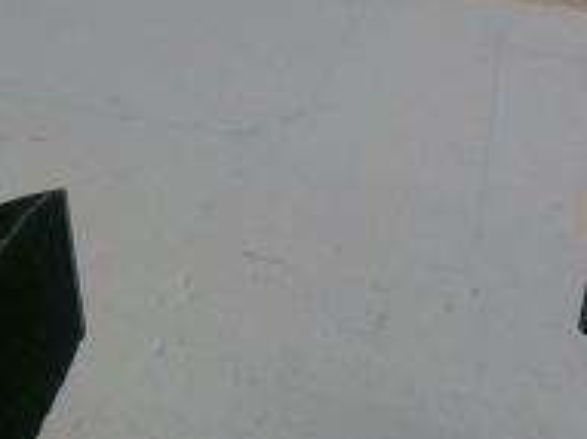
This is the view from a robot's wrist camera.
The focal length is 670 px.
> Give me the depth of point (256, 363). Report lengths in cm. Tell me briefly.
The image puts point (256, 363) at a depth of 16.4 cm.
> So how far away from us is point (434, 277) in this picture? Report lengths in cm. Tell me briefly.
The distance between the lens and point (434, 277) is 19.3 cm.
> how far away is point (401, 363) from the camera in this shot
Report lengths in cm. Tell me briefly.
The range from the camera to point (401, 363) is 16.6 cm.
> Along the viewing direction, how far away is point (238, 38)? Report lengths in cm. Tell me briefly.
Judging by eye, point (238, 38) is 33.0 cm from the camera.
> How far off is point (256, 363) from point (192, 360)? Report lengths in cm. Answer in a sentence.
The segment joining point (192, 360) and point (256, 363) has a length of 1.6 cm.
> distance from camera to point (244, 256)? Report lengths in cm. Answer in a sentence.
The estimated depth of point (244, 256) from the camera is 19.7 cm.
